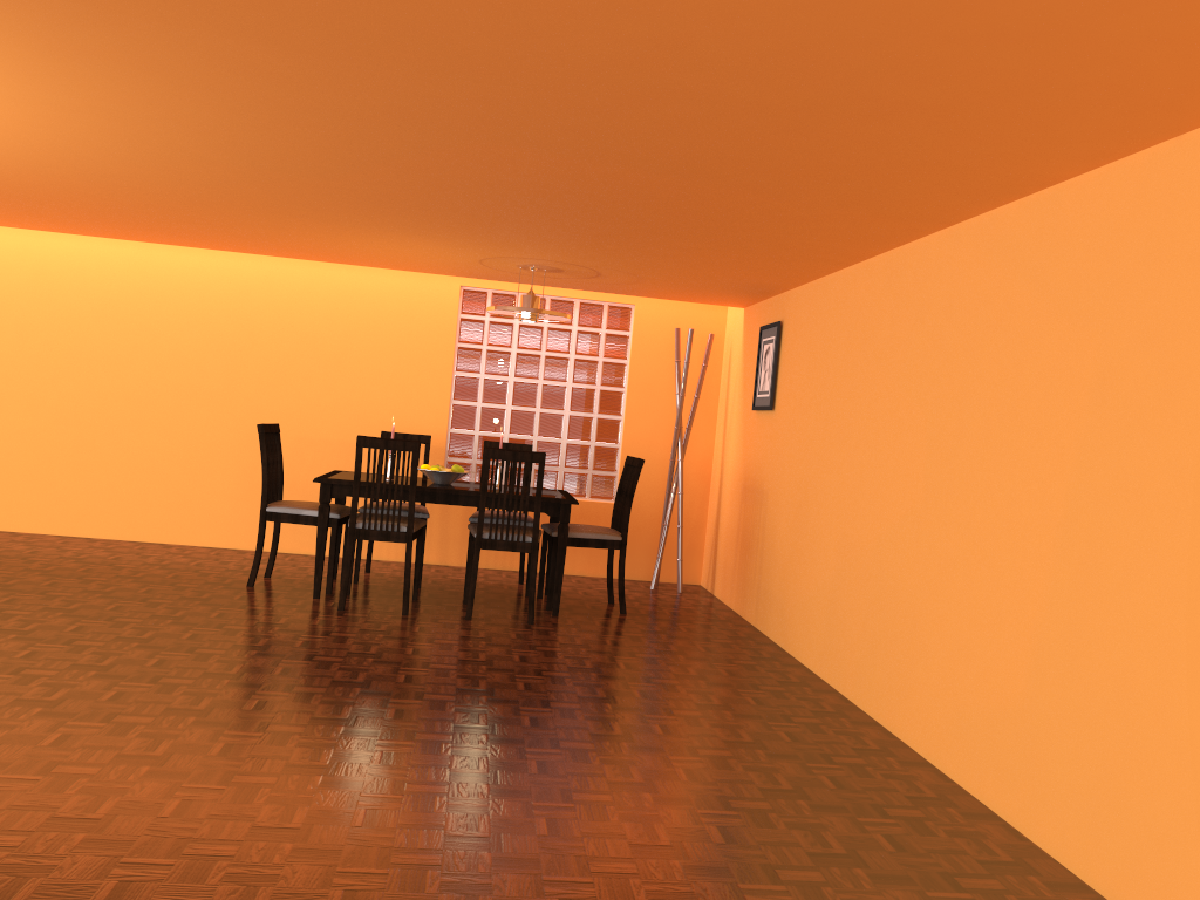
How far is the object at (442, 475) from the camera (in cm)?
529.7
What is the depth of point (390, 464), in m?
5.160
